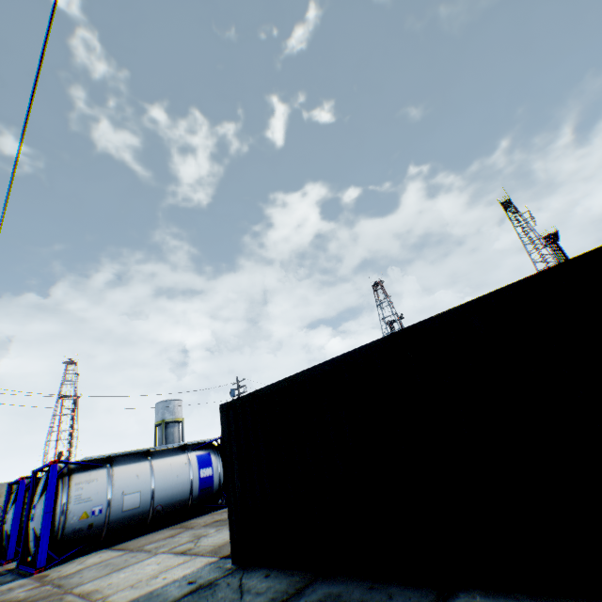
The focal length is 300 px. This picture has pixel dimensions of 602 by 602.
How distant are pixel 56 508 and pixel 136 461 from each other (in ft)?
8.91

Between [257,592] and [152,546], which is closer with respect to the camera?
[257,592]

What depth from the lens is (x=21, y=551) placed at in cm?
1059

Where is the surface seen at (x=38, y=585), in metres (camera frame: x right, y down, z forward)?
(-6.57, 7.11, 7.52)

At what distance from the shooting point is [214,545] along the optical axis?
7.57 meters

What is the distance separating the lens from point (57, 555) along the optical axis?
9.72 meters

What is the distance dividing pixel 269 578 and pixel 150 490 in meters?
9.30

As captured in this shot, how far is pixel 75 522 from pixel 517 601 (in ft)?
41.4

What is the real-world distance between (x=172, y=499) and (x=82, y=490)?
3.35 meters

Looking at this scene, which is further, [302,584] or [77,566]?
[77,566]

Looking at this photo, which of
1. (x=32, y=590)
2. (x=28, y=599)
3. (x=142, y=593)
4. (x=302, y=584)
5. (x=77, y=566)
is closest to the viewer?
(x=302, y=584)

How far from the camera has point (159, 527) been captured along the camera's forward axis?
1230cm

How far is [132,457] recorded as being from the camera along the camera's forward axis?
12219 mm

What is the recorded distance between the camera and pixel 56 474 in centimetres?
1005

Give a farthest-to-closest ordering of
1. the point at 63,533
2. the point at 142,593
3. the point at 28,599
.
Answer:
1. the point at 63,533
2. the point at 28,599
3. the point at 142,593

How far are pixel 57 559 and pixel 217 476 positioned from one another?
19.2ft

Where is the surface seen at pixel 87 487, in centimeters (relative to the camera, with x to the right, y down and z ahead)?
(-747, 652, 1051)

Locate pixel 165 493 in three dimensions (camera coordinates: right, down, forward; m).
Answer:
(-5.46, 7.73, 12.10)

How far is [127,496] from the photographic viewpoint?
36.7ft

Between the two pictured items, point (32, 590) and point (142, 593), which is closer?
point (142, 593)

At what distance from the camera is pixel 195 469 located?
13312 mm

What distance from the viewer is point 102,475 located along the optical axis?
1102 centimetres

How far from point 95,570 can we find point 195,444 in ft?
22.4
